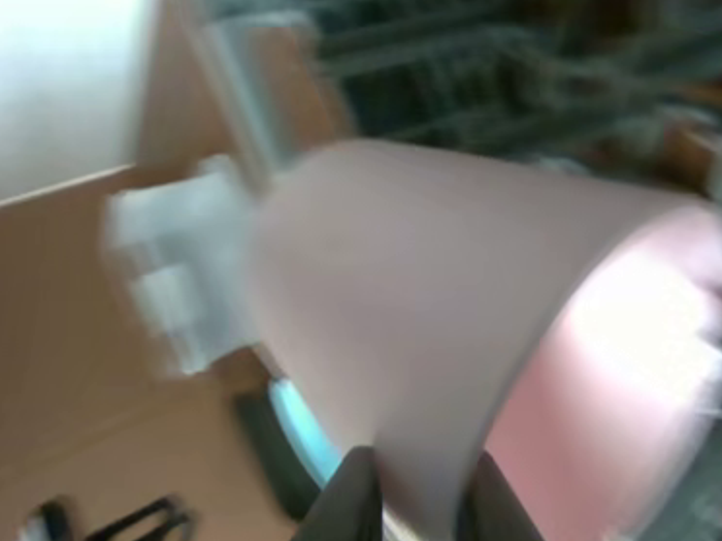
The extra depth of pixel (57, 338) over pixel (383, 435) is 99.6 cm.
Taking depth into account, pixel (127, 382) and pixel (699, 4) are 110.4 cm apart.
Measured from the camera, the closer of pixel (121, 18) and pixel (495, 493) is pixel (495, 493).
The estimated depth of pixel (127, 382) from the camera is 111.9 cm.
Of the two, pixel (699, 4) and pixel (655, 130), the farther is pixel (655, 130).
The vector from pixel (57, 338) to pixel (655, 130) has a length of 108.9 cm.
